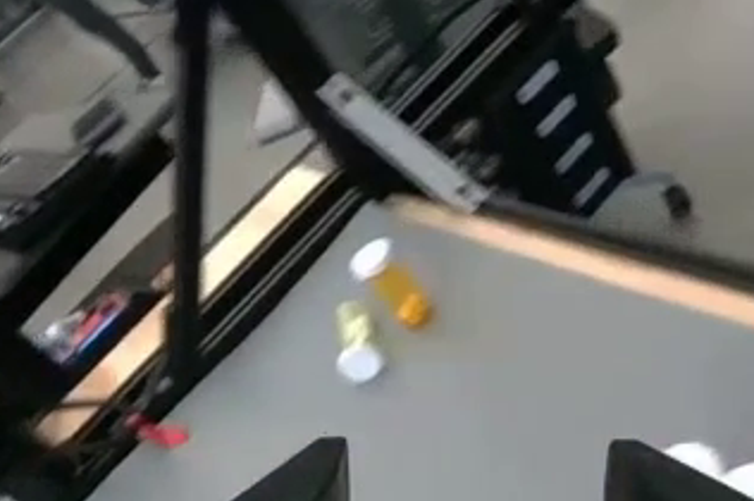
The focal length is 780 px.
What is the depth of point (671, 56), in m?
2.03
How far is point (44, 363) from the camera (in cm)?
88.3
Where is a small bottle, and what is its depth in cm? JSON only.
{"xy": [380, 270], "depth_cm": 48.3}
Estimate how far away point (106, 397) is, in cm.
67.8
